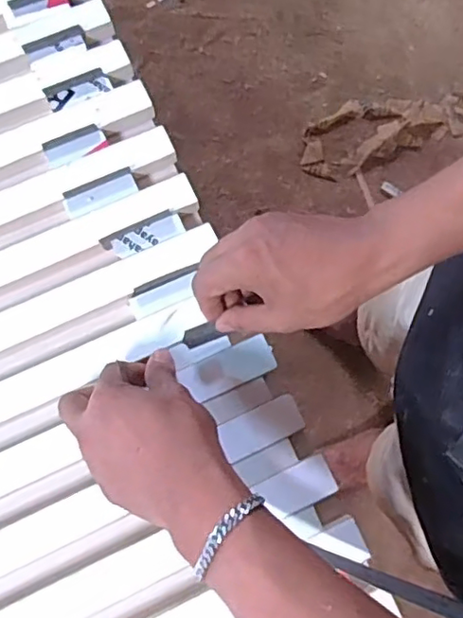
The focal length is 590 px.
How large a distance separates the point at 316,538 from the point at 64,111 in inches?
16.29

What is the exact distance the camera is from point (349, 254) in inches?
14.29

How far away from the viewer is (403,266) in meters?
0.359

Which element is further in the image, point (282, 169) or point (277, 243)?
point (282, 169)

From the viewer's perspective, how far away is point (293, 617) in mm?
296

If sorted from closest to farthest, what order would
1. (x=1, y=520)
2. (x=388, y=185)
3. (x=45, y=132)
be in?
1. (x=1, y=520)
2. (x=45, y=132)
3. (x=388, y=185)

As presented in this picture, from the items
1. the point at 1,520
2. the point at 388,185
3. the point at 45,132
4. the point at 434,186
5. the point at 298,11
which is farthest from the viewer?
the point at 298,11

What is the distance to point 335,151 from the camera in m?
1.517

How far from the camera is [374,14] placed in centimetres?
164.2

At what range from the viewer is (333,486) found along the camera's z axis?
0.447m

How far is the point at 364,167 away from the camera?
150.3 cm

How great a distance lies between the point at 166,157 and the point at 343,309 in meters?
0.234

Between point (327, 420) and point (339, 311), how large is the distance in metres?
1.028

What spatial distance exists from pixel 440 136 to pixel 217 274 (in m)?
1.361

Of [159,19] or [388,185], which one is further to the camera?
[159,19]

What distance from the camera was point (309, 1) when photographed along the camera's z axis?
165.3 cm

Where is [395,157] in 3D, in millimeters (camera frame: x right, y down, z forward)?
(429, -397, 1502)

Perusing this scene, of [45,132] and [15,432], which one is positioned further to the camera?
[45,132]

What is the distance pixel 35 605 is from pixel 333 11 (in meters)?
1.669

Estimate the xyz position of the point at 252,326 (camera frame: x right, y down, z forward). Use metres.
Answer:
(0.015, 0.012, 0.411)

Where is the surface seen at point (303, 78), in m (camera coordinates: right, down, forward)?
(0.200, -0.642, 1.585)

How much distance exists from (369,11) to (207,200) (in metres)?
0.765

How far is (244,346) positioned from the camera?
1.551ft
